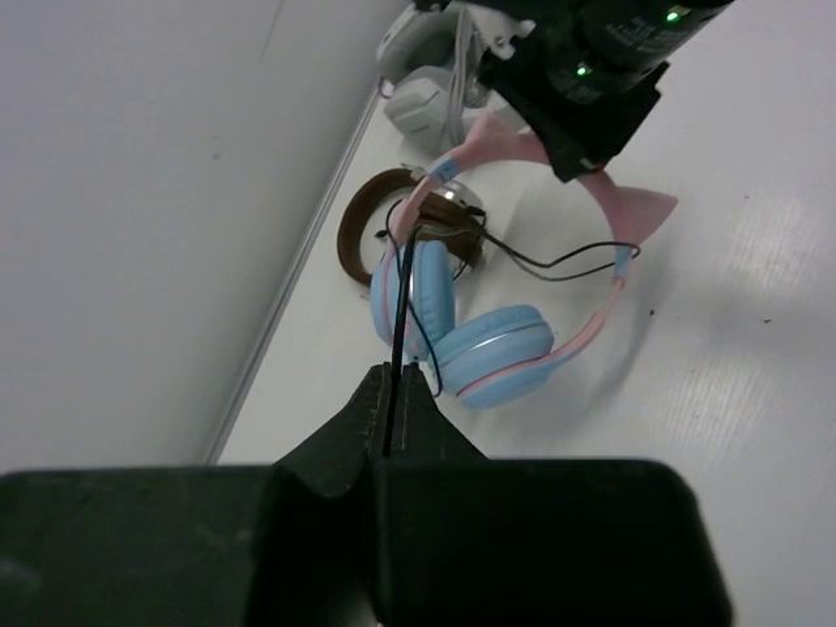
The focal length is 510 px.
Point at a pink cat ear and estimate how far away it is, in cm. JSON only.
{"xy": [648, 208], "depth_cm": 38.0}
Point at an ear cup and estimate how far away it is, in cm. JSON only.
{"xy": [510, 336], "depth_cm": 33.9}
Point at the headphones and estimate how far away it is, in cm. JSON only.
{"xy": [494, 358], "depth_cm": 34.0}
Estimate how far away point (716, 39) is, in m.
0.475
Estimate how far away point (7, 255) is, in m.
0.478
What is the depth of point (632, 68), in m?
0.238
